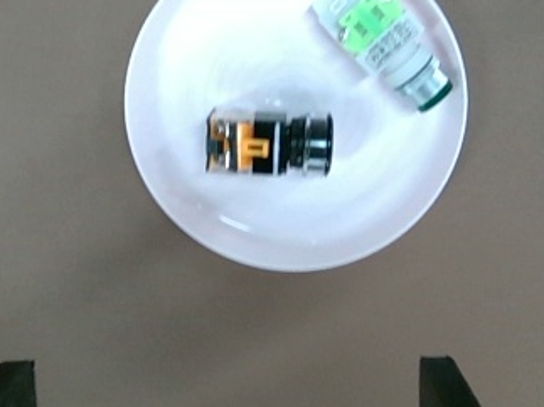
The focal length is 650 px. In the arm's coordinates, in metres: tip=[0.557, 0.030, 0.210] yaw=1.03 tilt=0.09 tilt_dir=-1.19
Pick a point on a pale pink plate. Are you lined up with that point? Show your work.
Pale pink plate: at (233, 31)
Spot straight below the gripper: (265, 182)
Offset right in the image ≈ -0.018 m
Offset up in the image ≈ 0.077 m
Image right, in the arm's axes = (cos(yaw), sin(yaw)) = (cos(1.03), sin(1.03)) = (0.515, 0.857)
Image up, in the arm's axes = (-sin(yaw), cos(yaw)) = (-0.857, 0.515)
Move = offset right × image right + offset up × image up = -0.018 × (0.515, 0.857) + 0.077 × (-0.857, 0.515) = (-0.075, 0.024) m
New position = tip + move = (0.557, 0.030) + (-0.075, 0.024) = (0.482, 0.054) m
Distance to move = √((-0.075)² + 0.024²) = 0.079 m
Lined up (within 0.02 m)? 0.079 ≥ 0.02, so no
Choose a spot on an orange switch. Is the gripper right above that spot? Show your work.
Orange switch: at (261, 147)
Spot straight below the gripper: (265, 182)
Offset right in the image ≈ -0.002 m
Offset up in the image ≈ 0.019 m
Image right, in the arm's axes = (cos(yaw), sin(yaw)) = (cos(1.03), sin(1.03)) = (0.515, 0.857)
Image up, in the arm's axes = (-sin(yaw), cos(yaw)) = (-0.857, 0.515)
Move = offset right × image right + offset up × image up = -0.002 × (0.515, 0.857) + 0.019 × (-0.857, 0.515) = (-0.017, 0.008) m
New position = tip + move = (0.557, 0.030) + (-0.017, 0.008) = (0.540, 0.038) m
Distance to move = √((-0.017)² + 0.008²) = 0.019 m
Lined up (within 0.02 m)? 0.019 < 0.02, so yes
